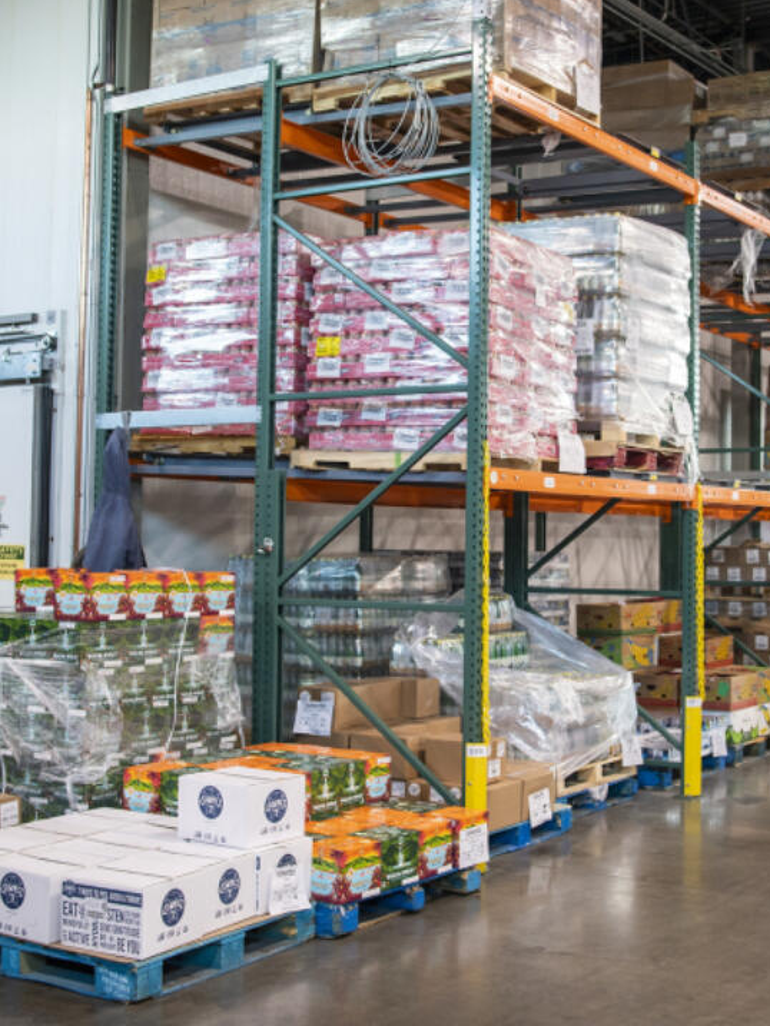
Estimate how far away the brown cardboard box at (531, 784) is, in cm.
704.3
